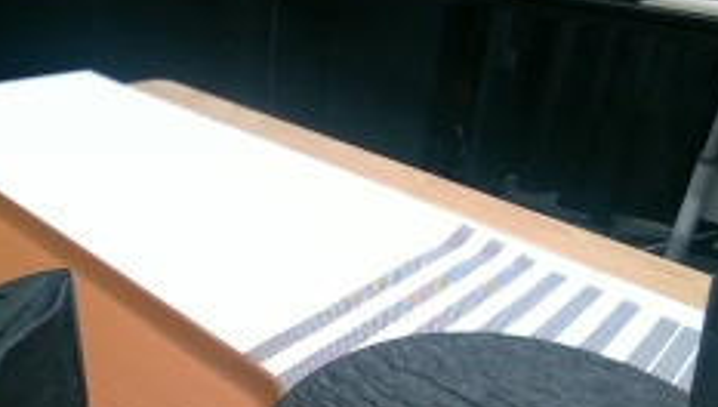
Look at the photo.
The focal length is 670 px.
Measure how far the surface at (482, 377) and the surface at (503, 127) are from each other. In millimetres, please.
Approximately 1886 mm.

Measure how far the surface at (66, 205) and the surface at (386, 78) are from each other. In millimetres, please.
Approximately 1518 mm.

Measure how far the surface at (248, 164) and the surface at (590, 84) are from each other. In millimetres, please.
Approximately 1755 mm.

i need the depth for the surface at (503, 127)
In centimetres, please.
About 211.4 cm.

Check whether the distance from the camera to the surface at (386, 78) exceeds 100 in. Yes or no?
no

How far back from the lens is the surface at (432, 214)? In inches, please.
Roughly 19.4 in.

